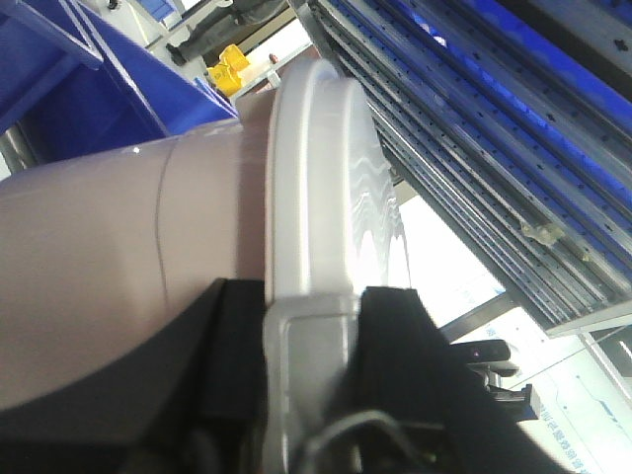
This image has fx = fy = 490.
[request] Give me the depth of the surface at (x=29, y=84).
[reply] It's about 53.7 cm away.
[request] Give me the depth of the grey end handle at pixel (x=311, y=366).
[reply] It's about 8.9 cm away.
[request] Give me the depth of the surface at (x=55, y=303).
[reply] It's about 13.8 cm away.
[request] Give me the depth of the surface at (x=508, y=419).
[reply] It's about 7.2 cm away.
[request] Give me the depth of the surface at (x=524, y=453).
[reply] It's about 6.4 cm away.
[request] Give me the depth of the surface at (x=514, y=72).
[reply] It's about 51.1 cm away.
